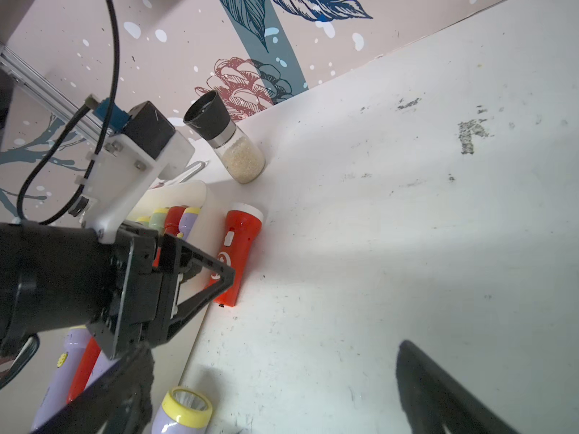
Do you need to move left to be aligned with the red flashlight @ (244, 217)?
Yes
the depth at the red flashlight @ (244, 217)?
~30.4 cm
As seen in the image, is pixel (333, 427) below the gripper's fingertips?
Yes
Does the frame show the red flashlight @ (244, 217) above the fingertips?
Yes
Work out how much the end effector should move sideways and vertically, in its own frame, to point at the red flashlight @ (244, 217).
Left by 4.0 cm; down by 5.1 cm
